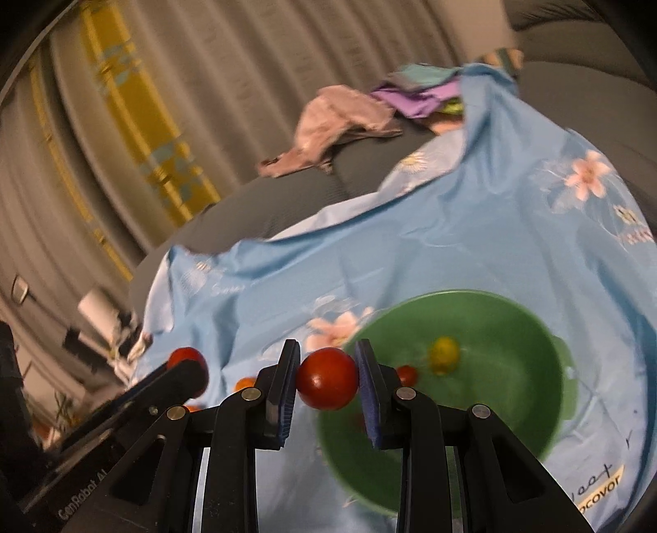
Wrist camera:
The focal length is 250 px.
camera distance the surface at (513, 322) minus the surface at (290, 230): -38.8 centimeters
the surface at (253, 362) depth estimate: 35.5 centimeters
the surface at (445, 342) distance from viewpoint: 23.6 centimeters
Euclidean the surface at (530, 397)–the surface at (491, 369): 5.8 centimeters
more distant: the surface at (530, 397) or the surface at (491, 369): the surface at (491, 369)
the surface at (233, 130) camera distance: 82.3 centimeters
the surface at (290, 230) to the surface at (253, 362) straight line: 32.2 centimeters
